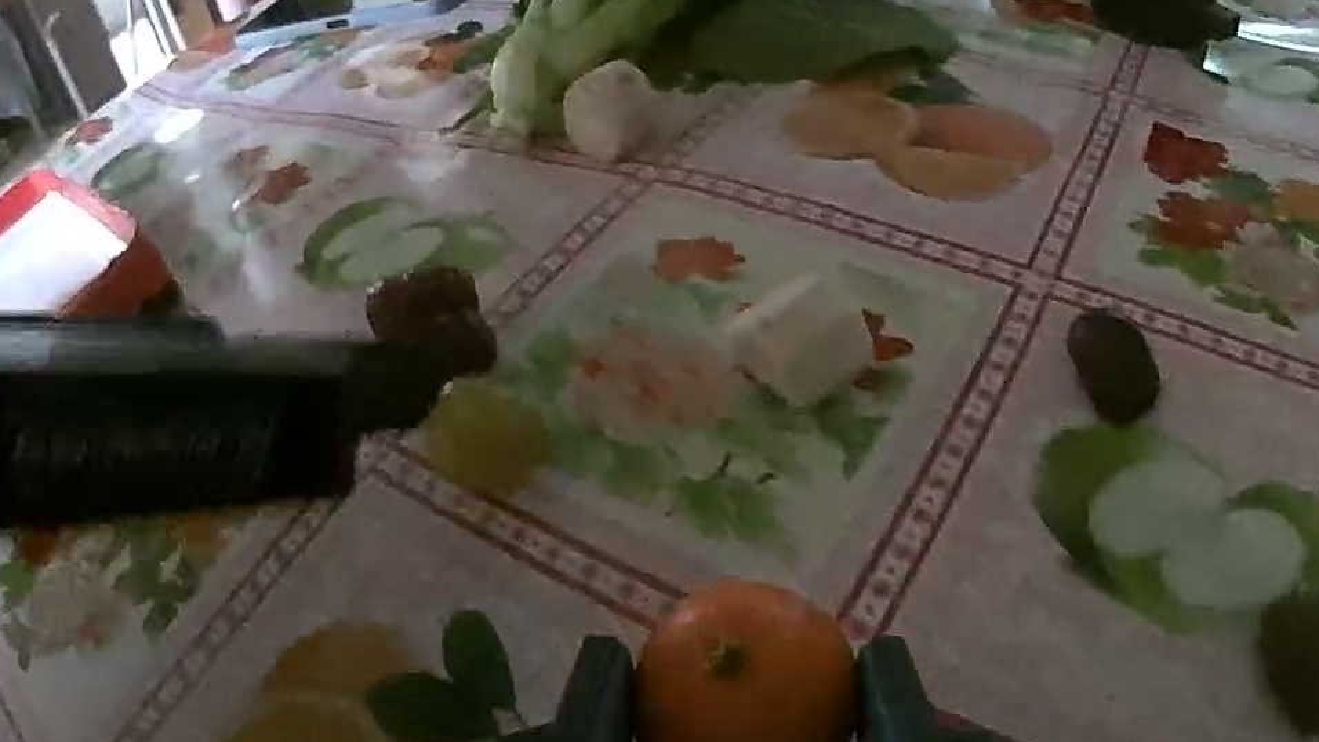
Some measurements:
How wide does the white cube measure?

0.030 metres

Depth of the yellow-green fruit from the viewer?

0.189 metres

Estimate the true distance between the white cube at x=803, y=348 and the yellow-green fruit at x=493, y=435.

0.073 metres

